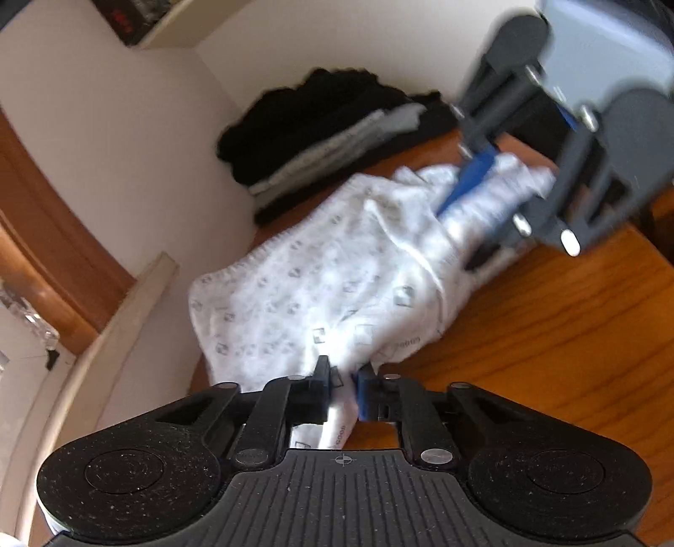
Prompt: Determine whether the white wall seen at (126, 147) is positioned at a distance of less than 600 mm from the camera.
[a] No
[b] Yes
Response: b

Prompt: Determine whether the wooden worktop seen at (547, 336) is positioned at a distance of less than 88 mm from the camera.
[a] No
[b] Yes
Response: a

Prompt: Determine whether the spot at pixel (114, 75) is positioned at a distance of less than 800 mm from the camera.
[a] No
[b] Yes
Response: b

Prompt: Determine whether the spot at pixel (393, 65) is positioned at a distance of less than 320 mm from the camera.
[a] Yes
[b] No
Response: b

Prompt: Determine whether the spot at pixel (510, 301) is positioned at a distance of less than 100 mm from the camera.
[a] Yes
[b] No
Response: b

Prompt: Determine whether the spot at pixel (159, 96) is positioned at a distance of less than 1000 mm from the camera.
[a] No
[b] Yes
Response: b

